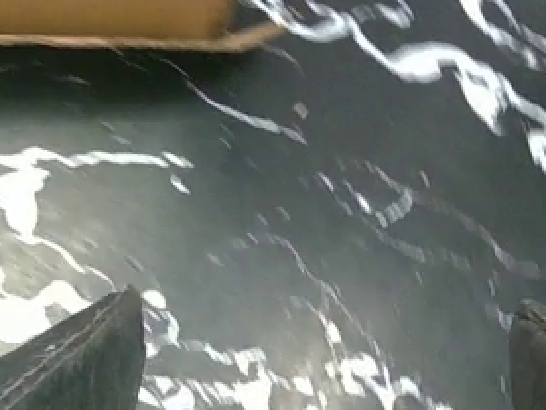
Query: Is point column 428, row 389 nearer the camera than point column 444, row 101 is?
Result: yes
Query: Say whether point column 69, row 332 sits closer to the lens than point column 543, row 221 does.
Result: yes
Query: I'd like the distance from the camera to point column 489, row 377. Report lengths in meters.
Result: approx. 0.231 m
